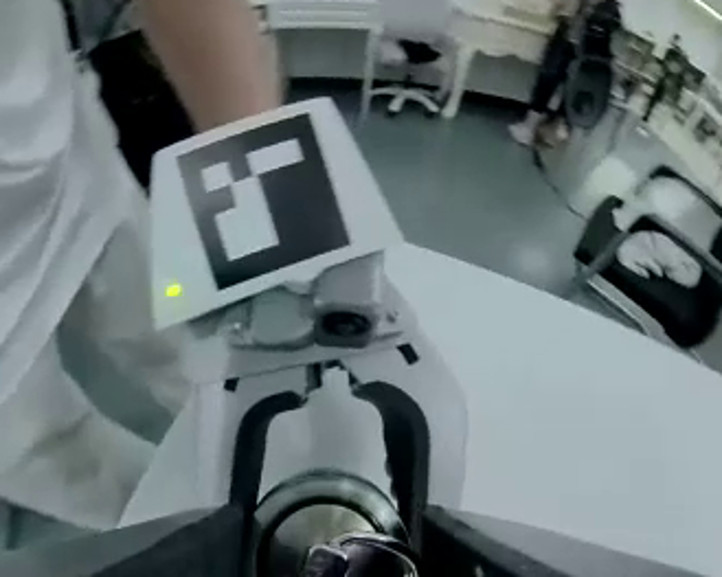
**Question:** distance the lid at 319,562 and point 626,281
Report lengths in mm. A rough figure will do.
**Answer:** 1140

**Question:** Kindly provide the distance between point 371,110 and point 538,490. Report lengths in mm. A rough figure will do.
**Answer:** 2542

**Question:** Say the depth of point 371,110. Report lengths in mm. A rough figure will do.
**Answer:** 2317

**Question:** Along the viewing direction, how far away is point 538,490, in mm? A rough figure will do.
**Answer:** 217

